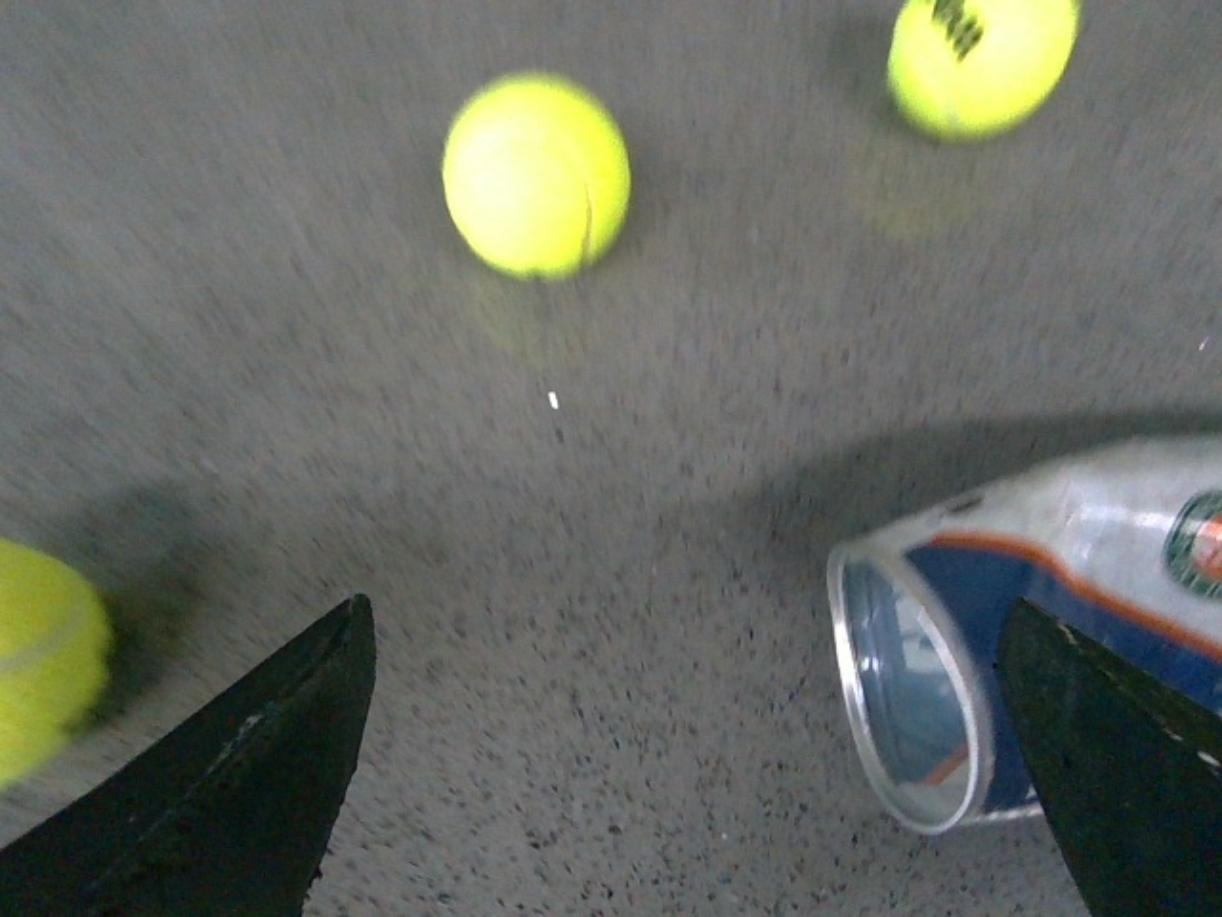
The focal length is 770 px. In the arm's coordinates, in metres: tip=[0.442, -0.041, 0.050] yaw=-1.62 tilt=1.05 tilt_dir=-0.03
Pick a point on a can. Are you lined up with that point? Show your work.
Can: pixel (1104, 535)
Going straight down, the gripper lands at: (645, 785)
Offset right in the picture ≈ 0.121 m
Offset up in the picture ≈ 0.054 m
Picture right, in the arm's axes = (cos(yaw), sin(yaw)) = (cos(-1.62), sin(-1.62)) = (-0.049, -0.999)
Picture up, in the arm's axes = (-sin(yaw), cos(yaw)) = (0.999, -0.049)
Move = offset right * picture right + offset up * picture up = 0.121 * (-0.049, -0.999) + 0.054 * (0.999, -0.049) = (0.048, -0.124) m
Goal = tip + move = (0.442, -0.041) + (0.048, -0.124) = (0.490, -0.165) m
Distance to move = sqrt(0.048^2 + (-0.124)^2) = 0.133 m
Lined up (within 0.02 m)? 0.133 >= 0.02, so no
